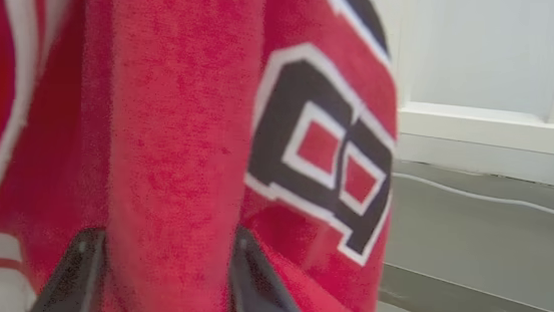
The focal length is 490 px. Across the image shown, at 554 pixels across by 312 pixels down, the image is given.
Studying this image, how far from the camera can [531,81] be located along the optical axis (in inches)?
37.59

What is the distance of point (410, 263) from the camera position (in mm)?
764

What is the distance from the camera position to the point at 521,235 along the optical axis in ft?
2.705

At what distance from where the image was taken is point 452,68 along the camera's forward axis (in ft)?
3.292

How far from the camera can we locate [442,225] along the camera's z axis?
85.3 cm

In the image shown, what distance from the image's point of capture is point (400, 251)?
0.789 meters

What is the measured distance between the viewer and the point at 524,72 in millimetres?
953
